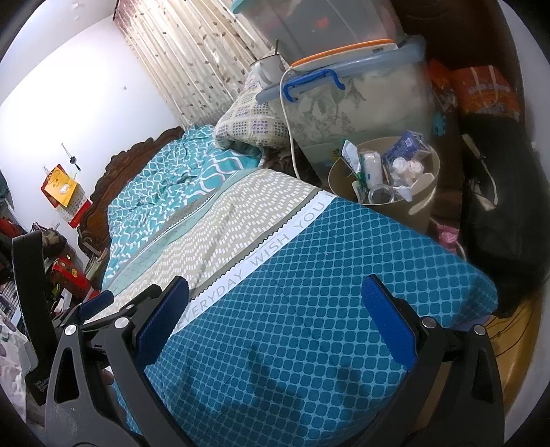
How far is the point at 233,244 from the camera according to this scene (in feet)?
1.268

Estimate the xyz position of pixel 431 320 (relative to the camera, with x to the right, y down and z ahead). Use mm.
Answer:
(66, 42, 63)

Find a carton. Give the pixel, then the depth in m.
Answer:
[406,145], 0.314 m

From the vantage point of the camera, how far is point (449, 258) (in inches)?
6.20

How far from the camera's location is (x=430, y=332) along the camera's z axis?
58 mm

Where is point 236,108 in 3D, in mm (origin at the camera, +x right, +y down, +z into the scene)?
(-144, -426, 711)

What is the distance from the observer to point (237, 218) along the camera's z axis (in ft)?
1.495

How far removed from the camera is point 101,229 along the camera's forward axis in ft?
5.742

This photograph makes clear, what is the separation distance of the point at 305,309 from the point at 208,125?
81.44 inches

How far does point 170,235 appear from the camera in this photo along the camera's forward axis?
24.00 inches

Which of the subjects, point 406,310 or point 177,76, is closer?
point 406,310

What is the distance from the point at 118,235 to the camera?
3.531 feet

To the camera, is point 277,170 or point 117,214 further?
point 117,214

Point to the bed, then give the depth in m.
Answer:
(309, 309), 0.212 m

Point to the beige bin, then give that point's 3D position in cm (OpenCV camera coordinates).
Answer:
(426,206), at (25.4, -2.6, 28.8)

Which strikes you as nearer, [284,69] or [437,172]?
[437,172]

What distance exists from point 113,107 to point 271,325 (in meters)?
2.741

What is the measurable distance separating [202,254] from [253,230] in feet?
0.429

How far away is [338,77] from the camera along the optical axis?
0.342 meters

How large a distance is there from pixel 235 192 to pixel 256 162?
0.939 ft
